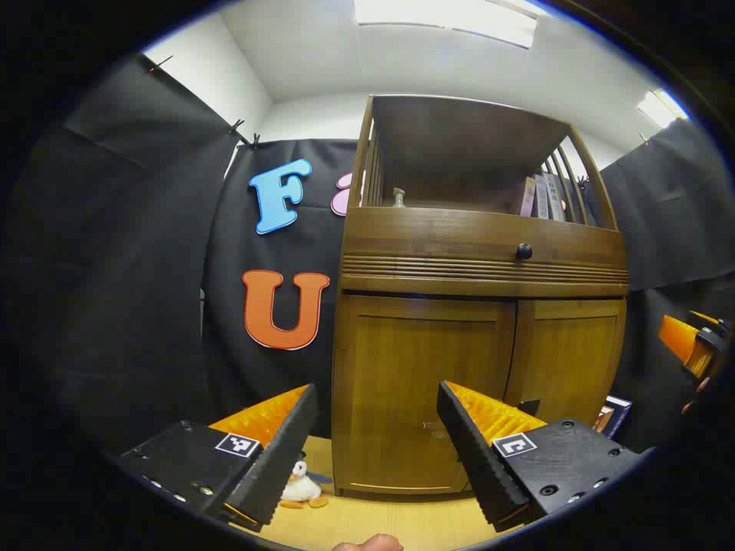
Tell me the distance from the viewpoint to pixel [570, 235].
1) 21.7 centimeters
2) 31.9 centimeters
2
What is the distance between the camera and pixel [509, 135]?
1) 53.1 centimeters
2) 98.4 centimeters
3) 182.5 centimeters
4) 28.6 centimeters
1
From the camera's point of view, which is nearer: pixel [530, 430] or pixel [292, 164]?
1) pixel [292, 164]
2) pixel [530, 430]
2
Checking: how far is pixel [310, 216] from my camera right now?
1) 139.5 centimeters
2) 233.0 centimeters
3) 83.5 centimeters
3
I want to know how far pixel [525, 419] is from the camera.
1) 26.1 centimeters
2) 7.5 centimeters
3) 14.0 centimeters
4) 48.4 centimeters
2
